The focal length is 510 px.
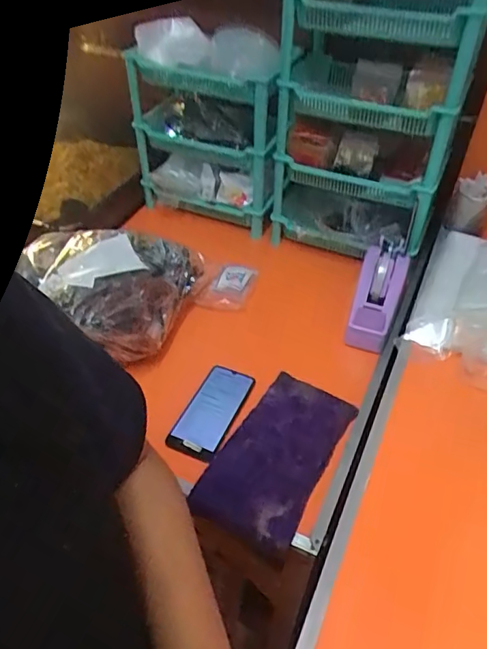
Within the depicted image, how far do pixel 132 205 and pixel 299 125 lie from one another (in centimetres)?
46.0

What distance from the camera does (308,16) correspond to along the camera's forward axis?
0.806 m

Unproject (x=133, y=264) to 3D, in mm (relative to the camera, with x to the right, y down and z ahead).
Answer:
(-169, -93, 785)

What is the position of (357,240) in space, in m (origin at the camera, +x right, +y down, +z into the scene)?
(0.226, -0.165, 1.009)

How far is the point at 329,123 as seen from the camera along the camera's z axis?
932 mm

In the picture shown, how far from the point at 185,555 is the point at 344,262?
2.728ft

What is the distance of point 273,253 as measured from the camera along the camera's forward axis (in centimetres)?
111.3

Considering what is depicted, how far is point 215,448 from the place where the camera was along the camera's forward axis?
0.729 m

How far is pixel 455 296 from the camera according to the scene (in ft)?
2.586

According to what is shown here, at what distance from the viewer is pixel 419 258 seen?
96.9cm

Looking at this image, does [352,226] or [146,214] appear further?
[146,214]

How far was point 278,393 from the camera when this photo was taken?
795mm

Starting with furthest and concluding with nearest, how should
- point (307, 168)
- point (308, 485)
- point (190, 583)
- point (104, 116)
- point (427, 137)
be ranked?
point (104, 116) → point (307, 168) → point (427, 137) → point (308, 485) → point (190, 583)

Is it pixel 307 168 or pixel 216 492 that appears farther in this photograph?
pixel 307 168

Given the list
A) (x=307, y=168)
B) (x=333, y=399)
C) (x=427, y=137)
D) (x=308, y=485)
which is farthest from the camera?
(x=307, y=168)

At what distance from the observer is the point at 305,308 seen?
3.462ft

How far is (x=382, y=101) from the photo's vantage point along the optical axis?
2.758 ft

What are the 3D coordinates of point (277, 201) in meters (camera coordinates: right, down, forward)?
(0.071, -0.253, 1.049)

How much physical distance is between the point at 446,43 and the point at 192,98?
1.680 feet

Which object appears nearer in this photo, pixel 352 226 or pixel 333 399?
pixel 333 399

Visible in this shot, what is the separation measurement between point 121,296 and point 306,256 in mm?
484

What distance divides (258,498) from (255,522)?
0.031 meters

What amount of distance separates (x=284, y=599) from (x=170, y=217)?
2.683 feet
